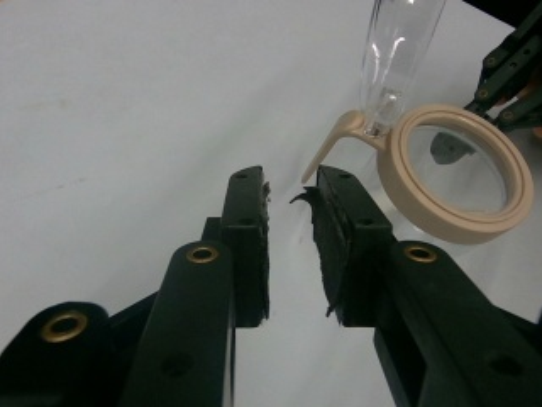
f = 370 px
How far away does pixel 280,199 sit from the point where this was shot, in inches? It's about 10.6 in away.
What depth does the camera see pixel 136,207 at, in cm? It's 24.2 cm away.
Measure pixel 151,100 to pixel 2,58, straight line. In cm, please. Just about 11.9 cm.
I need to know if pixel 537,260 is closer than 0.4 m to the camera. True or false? true
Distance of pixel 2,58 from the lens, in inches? It's roughly 11.1 in from the lens.
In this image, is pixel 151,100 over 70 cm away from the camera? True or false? false
